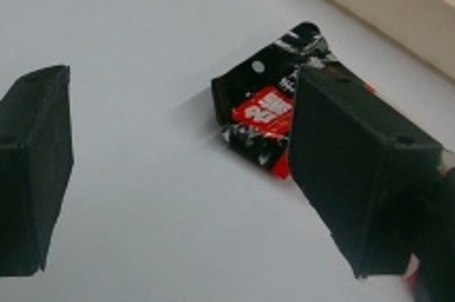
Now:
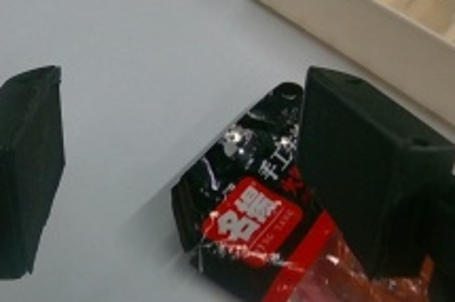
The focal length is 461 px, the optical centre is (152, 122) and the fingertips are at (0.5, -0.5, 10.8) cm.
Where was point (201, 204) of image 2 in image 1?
[232, 99]
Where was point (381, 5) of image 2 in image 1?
out of view
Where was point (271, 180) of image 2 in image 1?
[288, 92]
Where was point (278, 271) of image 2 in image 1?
[287, 145]
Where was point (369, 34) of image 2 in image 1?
out of view
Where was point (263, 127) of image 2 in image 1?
[284, 56]
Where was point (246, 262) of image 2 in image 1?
[265, 139]
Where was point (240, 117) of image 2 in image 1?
[267, 45]
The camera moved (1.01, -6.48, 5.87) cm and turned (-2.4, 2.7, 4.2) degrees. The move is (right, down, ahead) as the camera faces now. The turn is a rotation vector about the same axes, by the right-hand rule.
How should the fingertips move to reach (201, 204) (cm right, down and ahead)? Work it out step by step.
Same point in image 1: (232, 99)
Lens distortion: small
Without the rotation = (232, 99) rotated by (2.4, -2.7, -4.2) degrees = (207, 75)
Disparity in y = 75 − 204 = -129 px
Pixels from centre = 75 − 122 = -47 px
Depth = (focal length × move down − pixels from centre × move ahead) ÷ disparity = (461 × (-6.48) − (-47) × 5.87) ÷ (-129) = (-2987.28 − (-275.89)) ÷ (-129) = -2711.39 ÷ (-129) = 21.0 cm
Right of the camera = (x − centre x) × depth ÷ focal length = (201 − 152) × 21.0 ÷ 461 = 2.2 cm
Down from the camera = (y − centre y) × depth ÷ focal length = (204 − 122) × 21.0 ÷ 461 = 3.7 cm
Offset = (right, down, depth) − fingertips = (2.2, 3.7, 21.0) − (0.5, -0.5, 10.8) = (1.7, 4.2, 10.2) cm
Is that point where the fingertips would close? no
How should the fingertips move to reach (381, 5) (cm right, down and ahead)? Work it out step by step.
Same point in image 1: out of view, so can't triangulate
Depth by eye ≈ 25.7 cm
Right of the camera ≈ 12.9 cm
Down from the camera ≈ -6.6 cm
Offset = (right, down, depth) − fingertips = (12.9, -6.6, 25.7) − (0.5, -0.5, 10.8) = (12.4, -6.1, 14.9) cm
Is that point where the fingertips would close? no
